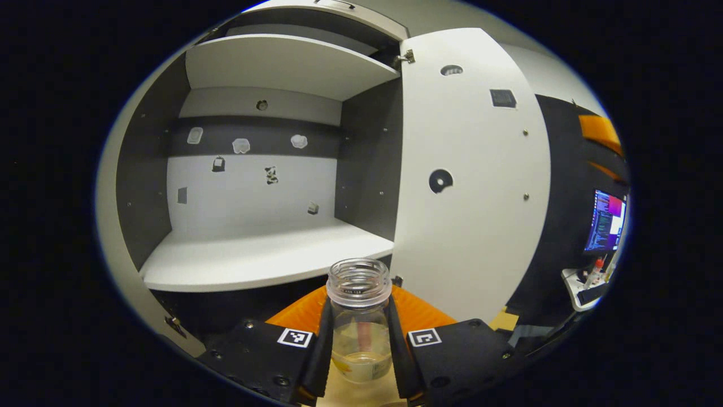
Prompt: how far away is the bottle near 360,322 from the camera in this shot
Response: 9.6 cm

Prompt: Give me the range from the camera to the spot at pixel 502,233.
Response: 17.6 cm

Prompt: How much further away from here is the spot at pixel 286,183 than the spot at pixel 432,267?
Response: 16.2 cm

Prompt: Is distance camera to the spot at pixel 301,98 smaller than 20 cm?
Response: No

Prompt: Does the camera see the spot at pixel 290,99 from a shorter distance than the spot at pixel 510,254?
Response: No

